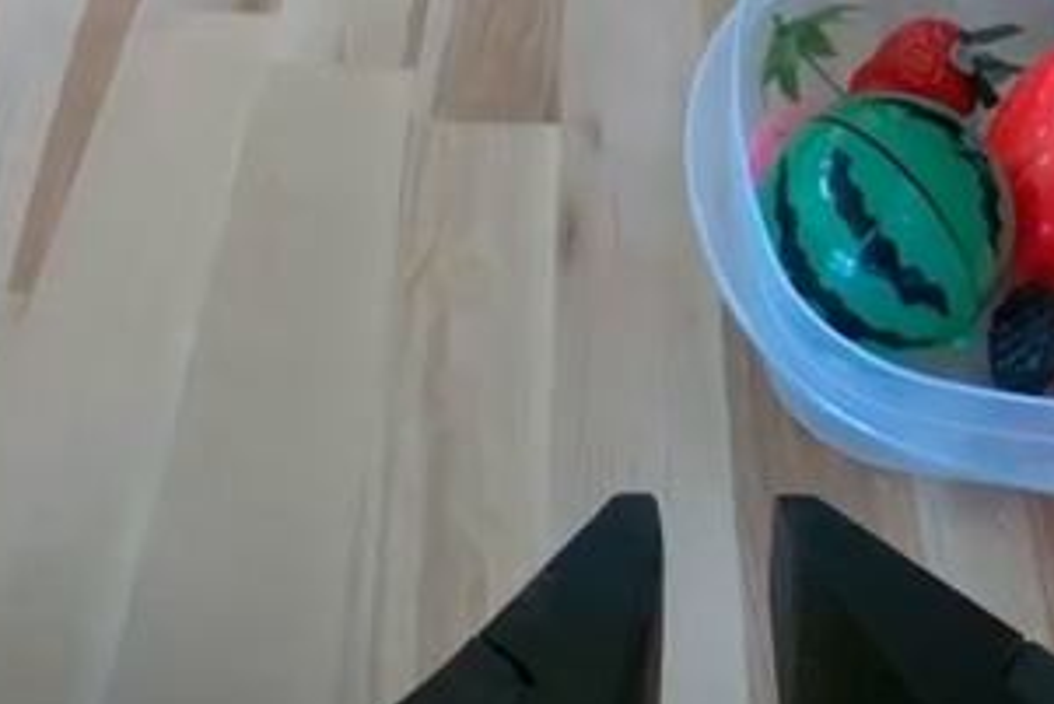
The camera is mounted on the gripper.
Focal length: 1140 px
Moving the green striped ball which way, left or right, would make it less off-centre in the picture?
left
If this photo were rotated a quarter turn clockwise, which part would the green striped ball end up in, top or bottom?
bottom
